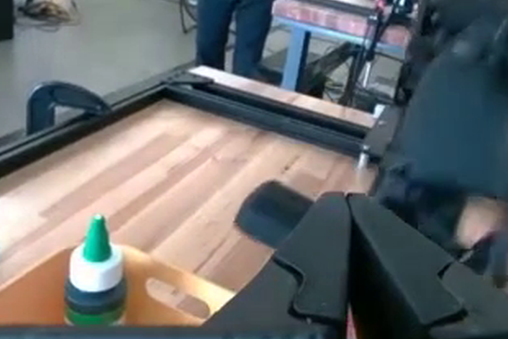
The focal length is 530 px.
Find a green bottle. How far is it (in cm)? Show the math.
Location: (97, 293)
Endpoints: (69, 270), (123, 270)
Apparent span = 123 - 69 = 54 px
True span ≈ 2.8 cm
Distance = focal length * true span / apparent span = 530 * 2.8 / 54 = 27.5 cm
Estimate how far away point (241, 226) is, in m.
0.318
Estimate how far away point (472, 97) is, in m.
0.244
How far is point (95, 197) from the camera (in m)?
0.523
